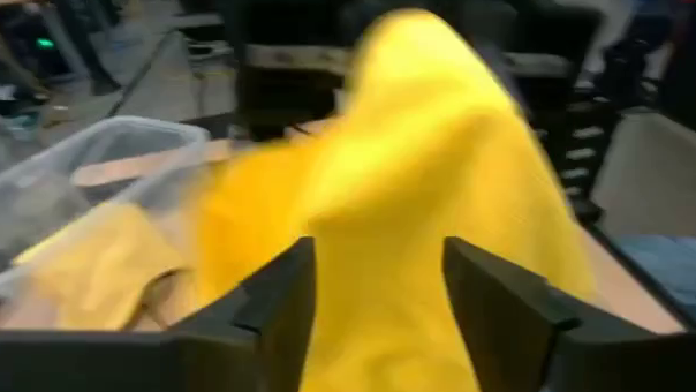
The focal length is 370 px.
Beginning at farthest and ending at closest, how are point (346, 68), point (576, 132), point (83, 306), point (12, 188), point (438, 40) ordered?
point (576, 132) > point (12, 188) > point (83, 306) > point (346, 68) > point (438, 40)

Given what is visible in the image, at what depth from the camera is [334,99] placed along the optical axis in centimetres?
19.5

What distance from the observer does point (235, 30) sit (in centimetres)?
16.1

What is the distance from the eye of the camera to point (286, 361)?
0.07m

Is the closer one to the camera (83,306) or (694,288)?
(83,306)

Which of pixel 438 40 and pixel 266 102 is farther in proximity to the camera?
pixel 266 102

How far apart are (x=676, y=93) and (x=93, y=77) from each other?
4.53 meters

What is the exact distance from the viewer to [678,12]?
1.821 ft

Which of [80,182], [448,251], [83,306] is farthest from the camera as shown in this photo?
[80,182]

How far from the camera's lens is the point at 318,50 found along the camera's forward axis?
0.570 feet

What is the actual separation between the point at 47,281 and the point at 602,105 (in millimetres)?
791

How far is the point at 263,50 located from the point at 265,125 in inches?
1.50

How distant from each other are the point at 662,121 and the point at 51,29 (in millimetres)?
4937

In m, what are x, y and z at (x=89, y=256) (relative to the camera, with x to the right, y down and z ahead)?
(-0.247, 0.058, 0.354)

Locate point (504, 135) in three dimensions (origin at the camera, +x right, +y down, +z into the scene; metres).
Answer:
(0.051, -0.020, 0.121)

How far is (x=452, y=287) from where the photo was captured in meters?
0.10

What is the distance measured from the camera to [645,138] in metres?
1.99

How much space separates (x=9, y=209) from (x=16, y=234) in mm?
33

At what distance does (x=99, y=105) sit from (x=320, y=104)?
149.93 inches

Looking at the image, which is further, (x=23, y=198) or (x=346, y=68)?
(x=23, y=198)

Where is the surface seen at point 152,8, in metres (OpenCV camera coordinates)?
(-2.327, -2.232, 4.408)

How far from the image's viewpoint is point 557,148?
65.6cm

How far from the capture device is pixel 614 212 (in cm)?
159.0
